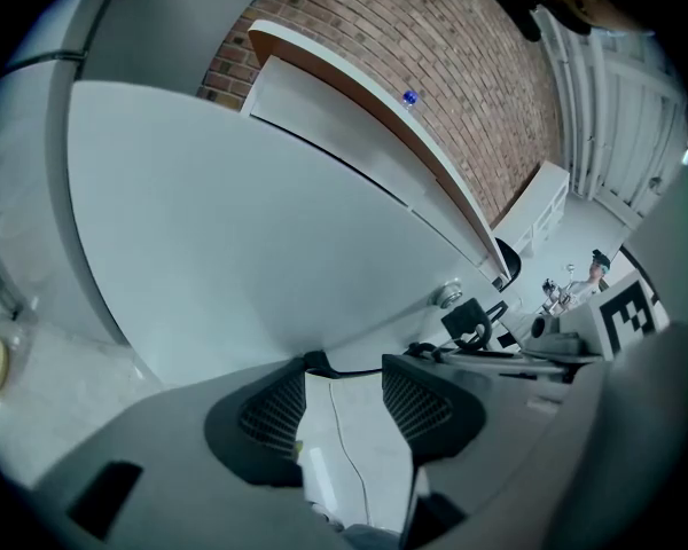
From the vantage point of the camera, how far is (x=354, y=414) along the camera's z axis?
56.2cm

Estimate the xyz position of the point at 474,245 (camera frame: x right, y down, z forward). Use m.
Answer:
(0.442, -0.101, 0.508)

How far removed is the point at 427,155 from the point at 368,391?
0.801m

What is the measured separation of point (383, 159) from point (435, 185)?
0.139 metres

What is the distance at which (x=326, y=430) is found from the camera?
1.567 ft

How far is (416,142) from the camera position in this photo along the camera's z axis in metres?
0.194

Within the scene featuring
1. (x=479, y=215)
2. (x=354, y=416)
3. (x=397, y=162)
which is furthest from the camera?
(x=354, y=416)

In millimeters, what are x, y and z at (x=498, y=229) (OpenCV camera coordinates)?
(1420, -422, 1268)

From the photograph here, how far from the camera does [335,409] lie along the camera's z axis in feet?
1.796

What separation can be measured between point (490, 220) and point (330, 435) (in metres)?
1.948

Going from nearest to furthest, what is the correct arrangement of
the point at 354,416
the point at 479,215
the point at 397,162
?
the point at 397,162, the point at 479,215, the point at 354,416

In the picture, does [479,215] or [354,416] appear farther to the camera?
[354,416]

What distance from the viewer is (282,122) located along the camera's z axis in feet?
0.555

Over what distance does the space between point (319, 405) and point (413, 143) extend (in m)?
0.763

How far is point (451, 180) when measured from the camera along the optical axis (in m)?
0.238

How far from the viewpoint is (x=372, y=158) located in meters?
0.234

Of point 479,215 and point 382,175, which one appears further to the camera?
point 479,215

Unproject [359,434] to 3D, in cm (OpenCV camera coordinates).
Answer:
(5.9, 59.8, 50.7)

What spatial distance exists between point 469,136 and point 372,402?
4.821 feet

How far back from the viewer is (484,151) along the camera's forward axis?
31.51 inches

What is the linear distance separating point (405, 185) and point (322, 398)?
0.705 metres

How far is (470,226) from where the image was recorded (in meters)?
0.431
